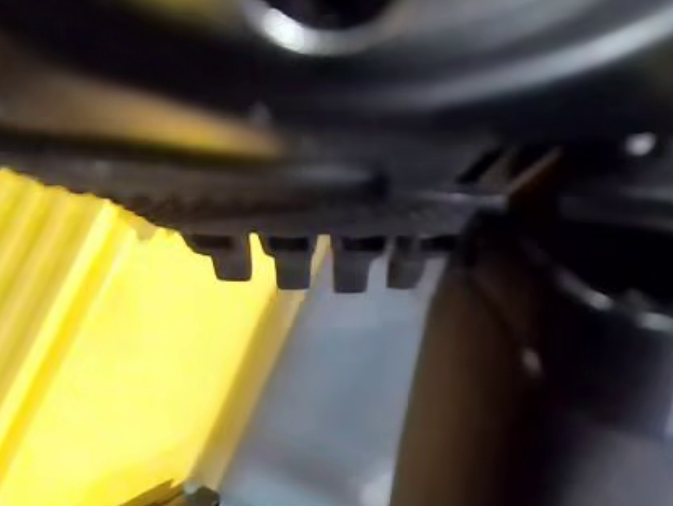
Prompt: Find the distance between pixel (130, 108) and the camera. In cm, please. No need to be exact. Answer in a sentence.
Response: Relative to the camera, pixel (130, 108) sits at a depth of 5 cm.

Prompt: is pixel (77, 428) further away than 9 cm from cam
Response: yes

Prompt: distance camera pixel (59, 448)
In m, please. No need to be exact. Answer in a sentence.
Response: The camera sees pixel (59, 448) at a depth of 0.20 m.

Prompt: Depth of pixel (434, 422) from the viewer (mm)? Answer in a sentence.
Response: Pixel (434, 422) appears at a camera distance of 62 mm.

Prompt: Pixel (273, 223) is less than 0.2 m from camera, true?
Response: yes

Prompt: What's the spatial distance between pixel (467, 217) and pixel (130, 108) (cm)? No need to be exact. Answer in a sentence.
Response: Measured point to point, pixel (467, 217) and pixel (130, 108) are 4 cm apart.

